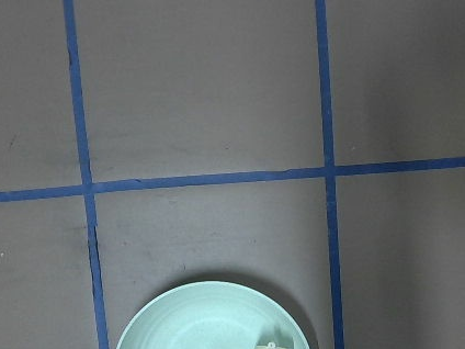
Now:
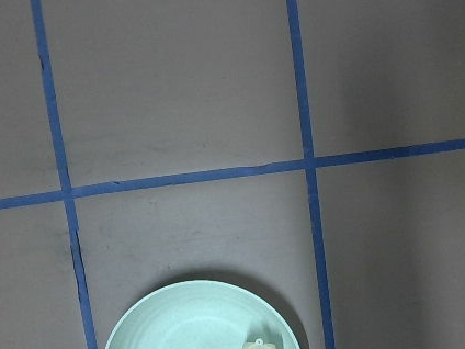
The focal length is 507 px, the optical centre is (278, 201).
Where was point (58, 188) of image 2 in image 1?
[79, 182]
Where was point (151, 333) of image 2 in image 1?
[163, 331]
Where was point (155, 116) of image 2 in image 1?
[179, 117]
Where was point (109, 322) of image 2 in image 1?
[121, 318]
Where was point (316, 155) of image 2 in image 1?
[336, 164]
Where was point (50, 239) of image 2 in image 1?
[68, 233]
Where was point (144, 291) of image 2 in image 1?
[158, 289]
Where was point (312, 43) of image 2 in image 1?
[338, 53]
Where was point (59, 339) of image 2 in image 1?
[71, 333]
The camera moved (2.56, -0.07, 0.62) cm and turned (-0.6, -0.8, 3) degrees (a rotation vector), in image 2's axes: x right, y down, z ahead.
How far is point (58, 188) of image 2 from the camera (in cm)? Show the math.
In image 1: (79, 182)
Lens distortion: small
Without the rotation = (79, 182) rotated by (0.6, 0.8, -3) degrees = (86, 187)
Shift in x = 86 − 58 = 28 px
Pixels from centre = 86 − 278 = -192 px
Depth = (focal length × move right − pixels from centre × move ahead) ÷ shift = (507 × 2.56 − (-192) × 0.62) ÷ 28 = (1297.92 − (-119.04)) ÷ 28 = 1416.96 ÷ 28 = 50.6 cm
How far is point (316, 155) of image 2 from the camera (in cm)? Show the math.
In image 1: (336, 164)
Lens distortion: small
Without the rotation = (336, 164) rotated by (0.6, 0.8, -3) degrees = (341, 155)
Shift in x = 341 − 316 = 25 px
Pixels from centre = 341 − 278 = 63 px
Depth = (focal length × move right − pixels from centre × move ahead) ÷ shift = (507 × 2.56 − 63 × 0.62) ÷ 25 = (1297.92 − 39.06) ÷ 25 = 1258.86 ÷ 25 = 50.4 cm
